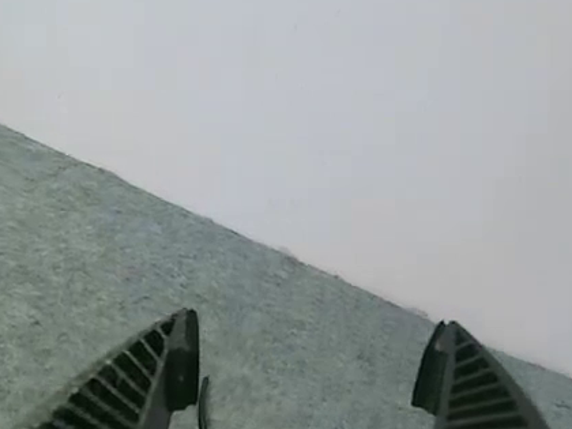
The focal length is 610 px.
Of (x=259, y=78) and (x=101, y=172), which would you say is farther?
(x=101, y=172)

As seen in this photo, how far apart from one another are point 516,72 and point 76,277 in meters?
0.36

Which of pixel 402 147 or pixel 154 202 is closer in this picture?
pixel 402 147

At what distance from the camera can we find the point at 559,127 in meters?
0.43

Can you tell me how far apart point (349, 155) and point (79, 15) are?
10.62 inches

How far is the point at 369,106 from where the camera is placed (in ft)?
1.56

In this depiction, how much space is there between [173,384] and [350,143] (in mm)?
386

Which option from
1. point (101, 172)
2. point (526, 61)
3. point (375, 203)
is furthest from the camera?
point (101, 172)

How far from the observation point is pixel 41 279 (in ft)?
1.53

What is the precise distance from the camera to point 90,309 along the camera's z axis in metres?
0.45

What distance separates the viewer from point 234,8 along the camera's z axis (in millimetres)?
491

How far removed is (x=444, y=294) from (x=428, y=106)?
14.8 centimetres

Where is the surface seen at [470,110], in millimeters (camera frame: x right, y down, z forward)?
(131, -73, 450)

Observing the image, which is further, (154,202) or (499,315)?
(154,202)

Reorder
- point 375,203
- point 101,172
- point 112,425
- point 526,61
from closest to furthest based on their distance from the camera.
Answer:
point 112,425 → point 526,61 → point 375,203 → point 101,172

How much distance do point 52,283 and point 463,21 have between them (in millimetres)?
356

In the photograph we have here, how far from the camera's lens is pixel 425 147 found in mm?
468

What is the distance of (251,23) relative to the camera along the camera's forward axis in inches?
19.30

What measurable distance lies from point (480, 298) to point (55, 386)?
317 mm

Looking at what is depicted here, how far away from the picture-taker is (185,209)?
22.17 inches

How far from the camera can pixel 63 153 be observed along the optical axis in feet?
1.94

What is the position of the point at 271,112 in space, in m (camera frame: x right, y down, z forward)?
(-0.012, -0.083, 0.503)

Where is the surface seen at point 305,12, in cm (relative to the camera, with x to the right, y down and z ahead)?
(1.5, -15.2, 47.3)
